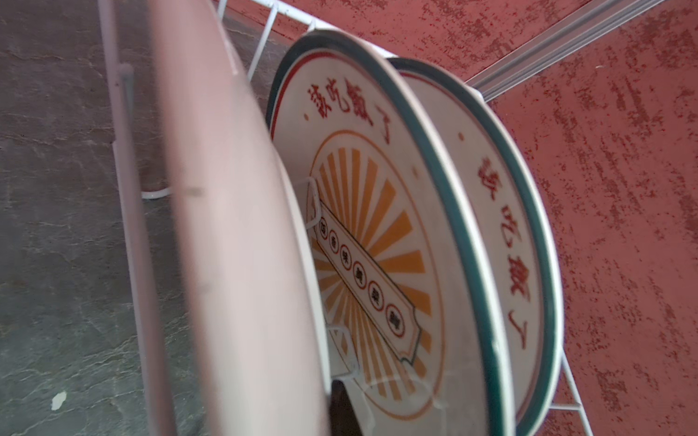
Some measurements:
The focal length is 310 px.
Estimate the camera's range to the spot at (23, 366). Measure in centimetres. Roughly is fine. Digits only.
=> 13
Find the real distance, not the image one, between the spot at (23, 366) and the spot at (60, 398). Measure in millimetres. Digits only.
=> 22
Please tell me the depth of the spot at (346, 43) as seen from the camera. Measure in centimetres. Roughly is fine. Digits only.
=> 9
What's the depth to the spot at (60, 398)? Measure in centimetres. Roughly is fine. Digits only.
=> 13
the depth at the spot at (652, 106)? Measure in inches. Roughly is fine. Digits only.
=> 16
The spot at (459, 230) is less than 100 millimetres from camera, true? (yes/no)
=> yes
